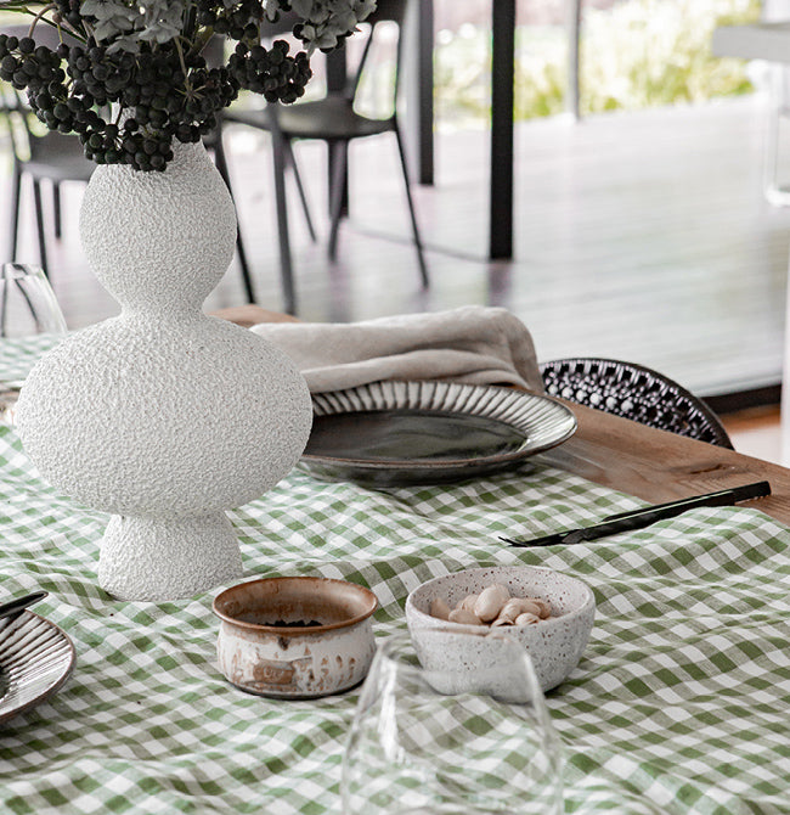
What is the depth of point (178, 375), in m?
1.623
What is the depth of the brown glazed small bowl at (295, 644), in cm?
152.9
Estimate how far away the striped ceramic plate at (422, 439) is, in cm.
199.6
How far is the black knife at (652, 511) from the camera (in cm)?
180.7
